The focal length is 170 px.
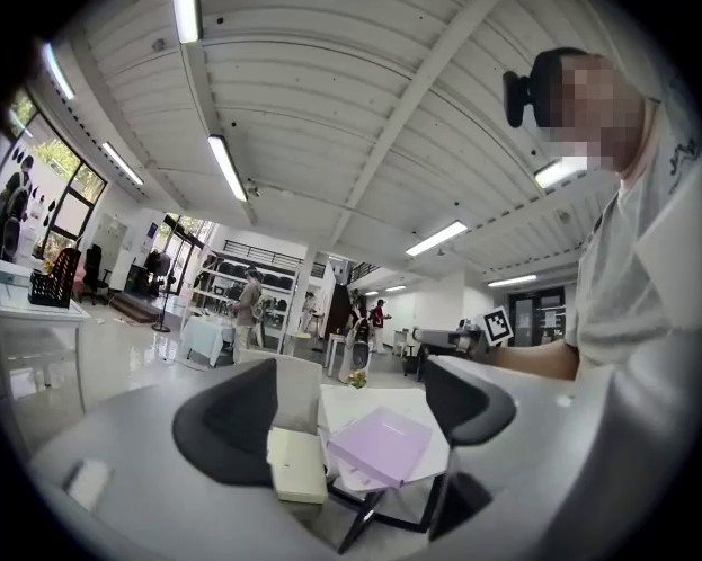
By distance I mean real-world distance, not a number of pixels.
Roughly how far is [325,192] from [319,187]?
115mm

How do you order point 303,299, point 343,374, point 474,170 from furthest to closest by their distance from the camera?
point 303,299 > point 343,374 > point 474,170

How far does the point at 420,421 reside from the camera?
0.610m

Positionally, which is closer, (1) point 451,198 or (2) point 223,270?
(1) point 451,198

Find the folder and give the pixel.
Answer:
(382, 444)

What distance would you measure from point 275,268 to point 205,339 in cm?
178.7

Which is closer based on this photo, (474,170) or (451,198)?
(474,170)

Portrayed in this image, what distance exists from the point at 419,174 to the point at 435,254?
6.433 feet

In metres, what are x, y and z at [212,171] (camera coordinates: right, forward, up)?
(-2.296, 2.030, 1.786)

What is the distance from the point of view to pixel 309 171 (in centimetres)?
201.6

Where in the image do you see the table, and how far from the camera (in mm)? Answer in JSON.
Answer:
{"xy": [361, 403], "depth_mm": 759}

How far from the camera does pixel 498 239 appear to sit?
2.408 metres

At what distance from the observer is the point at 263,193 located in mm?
2576

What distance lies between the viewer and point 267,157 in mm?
1800

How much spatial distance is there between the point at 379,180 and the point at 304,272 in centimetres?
247.6

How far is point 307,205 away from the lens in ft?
9.167

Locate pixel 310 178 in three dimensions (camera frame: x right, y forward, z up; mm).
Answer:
(-578, 2143, 1445)

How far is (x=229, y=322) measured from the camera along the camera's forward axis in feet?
7.513

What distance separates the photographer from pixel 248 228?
11.442 feet
